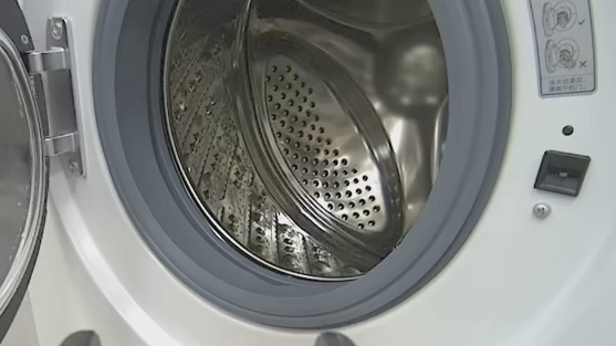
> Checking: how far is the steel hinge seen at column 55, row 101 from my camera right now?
about 465 millimetres
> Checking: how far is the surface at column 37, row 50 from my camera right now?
about 466 millimetres
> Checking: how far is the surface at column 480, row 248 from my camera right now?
about 351 millimetres
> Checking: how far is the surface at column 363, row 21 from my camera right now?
about 693 millimetres
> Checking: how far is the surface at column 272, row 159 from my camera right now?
about 769 millimetres
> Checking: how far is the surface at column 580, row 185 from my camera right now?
about 318 millimetres
